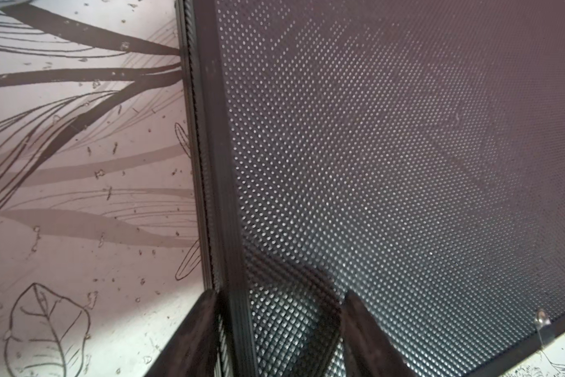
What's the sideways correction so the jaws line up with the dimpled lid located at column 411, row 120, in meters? Looks like 0.058 m to the right.
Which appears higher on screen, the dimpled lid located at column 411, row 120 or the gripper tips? In the picture, the dimpled lid located at column 411, row 120 appears higher than the gripper tips.
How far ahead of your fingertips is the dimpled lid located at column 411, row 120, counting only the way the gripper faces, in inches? It's 2.1 in.
